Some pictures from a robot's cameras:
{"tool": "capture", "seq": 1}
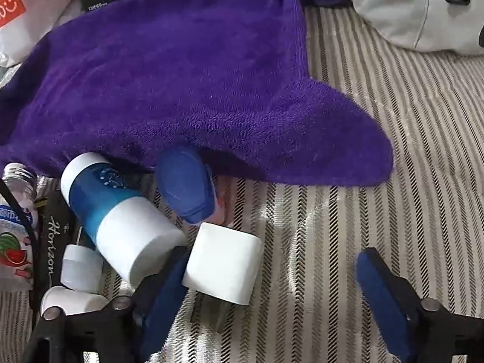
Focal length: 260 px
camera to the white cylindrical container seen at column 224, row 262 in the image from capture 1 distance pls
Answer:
Roughly 9.7 cm.
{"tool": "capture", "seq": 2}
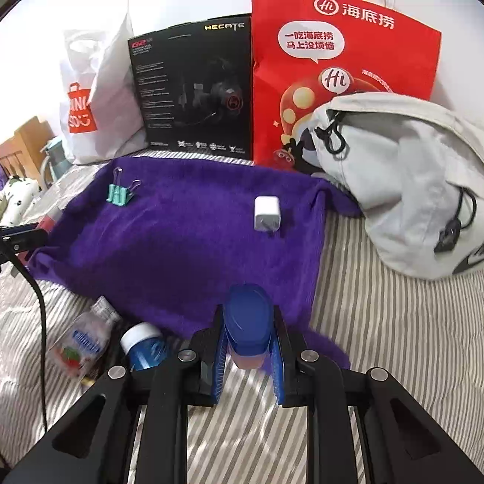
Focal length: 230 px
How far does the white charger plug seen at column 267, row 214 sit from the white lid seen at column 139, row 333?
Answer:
Roughly 16.6 cm.
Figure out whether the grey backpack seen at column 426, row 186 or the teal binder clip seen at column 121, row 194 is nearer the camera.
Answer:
The grey backpack.
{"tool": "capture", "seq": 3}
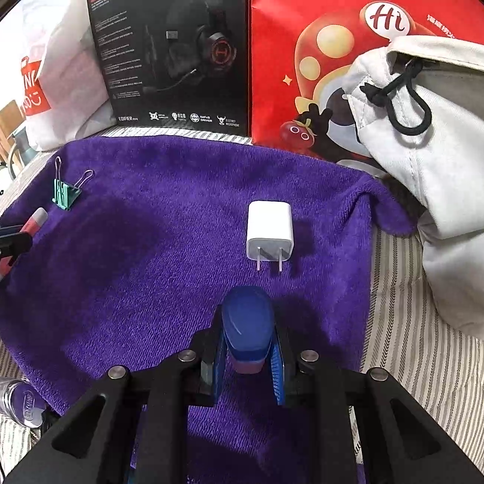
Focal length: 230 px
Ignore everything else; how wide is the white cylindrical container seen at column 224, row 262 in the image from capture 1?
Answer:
Roughly 2.8 cm.
